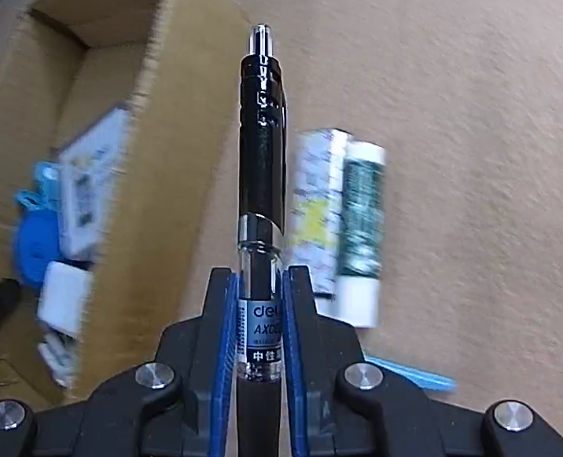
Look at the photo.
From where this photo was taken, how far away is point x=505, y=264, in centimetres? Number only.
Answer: 16.2
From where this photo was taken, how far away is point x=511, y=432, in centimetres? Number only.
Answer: 6.7
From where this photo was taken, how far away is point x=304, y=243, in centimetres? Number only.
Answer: 19.6
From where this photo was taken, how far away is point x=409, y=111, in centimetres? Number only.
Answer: 19.2
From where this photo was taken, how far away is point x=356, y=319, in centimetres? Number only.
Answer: 17.4
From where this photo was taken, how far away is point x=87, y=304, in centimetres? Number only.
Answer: 17.3
